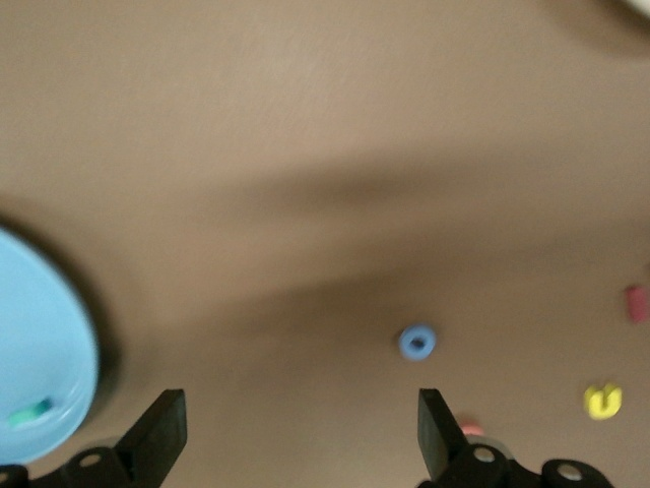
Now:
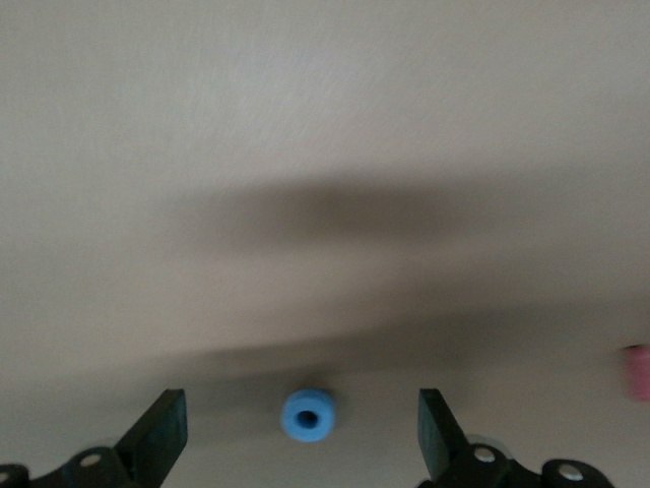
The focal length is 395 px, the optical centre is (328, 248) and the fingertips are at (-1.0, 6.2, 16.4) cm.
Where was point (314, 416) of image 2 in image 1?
[421, 342]
